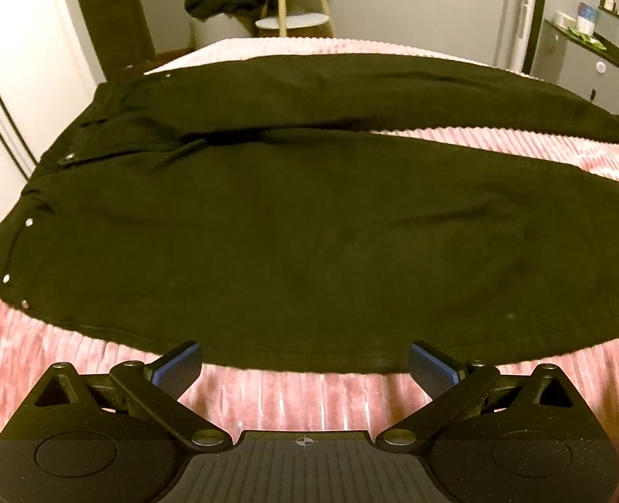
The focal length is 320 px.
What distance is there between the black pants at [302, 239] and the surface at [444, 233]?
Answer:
Looks like 10.1 cm.
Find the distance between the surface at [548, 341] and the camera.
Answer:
Its depth is about 16.4 cm.
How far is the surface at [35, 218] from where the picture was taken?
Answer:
About 24.9 cm from the camera.
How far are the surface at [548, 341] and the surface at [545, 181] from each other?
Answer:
That's roughly 17.0 cm.
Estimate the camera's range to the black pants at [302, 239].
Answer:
The camera is 22.2 cm from the black pants at [302, 239].
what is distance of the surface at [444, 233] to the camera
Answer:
It's about 21.9 cm away.
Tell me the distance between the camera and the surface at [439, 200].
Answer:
Maybe 23.8 cm.
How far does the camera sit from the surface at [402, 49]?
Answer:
Looks like 49.0 cm.
